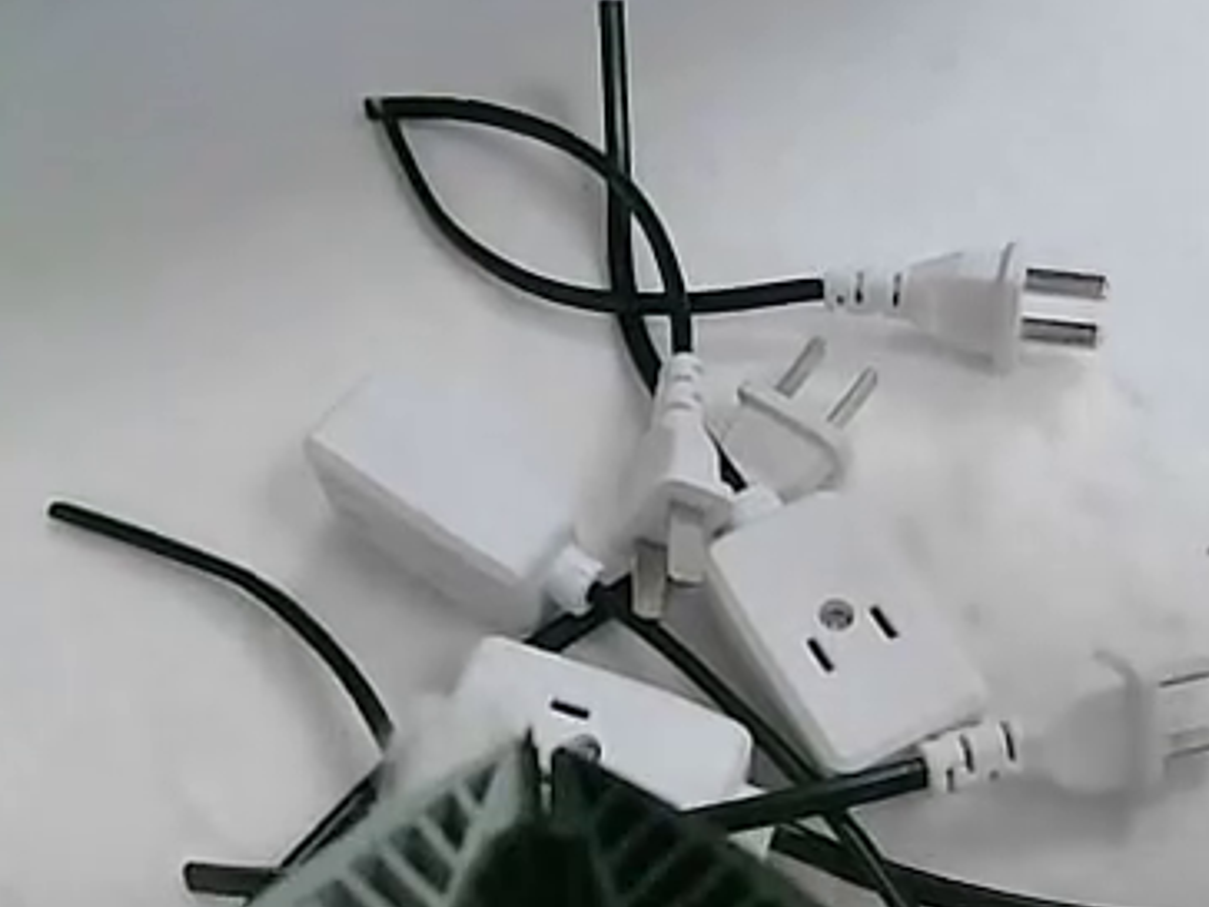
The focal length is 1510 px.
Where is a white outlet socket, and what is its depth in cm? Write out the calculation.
Location: (822, 606)
Opposite edges: (767, 516), (915, 741)
Apparent size = sqrt((915 - 767)**2 + (741 - 516)**2) = 269 px
Physical size ~ 4.1 cm
Distance = focal length * physical size / apparent size = 1510 * 4.1 / 269 = 23.0 cm
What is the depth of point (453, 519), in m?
0.241
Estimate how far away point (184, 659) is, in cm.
25.0
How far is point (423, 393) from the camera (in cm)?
25.1
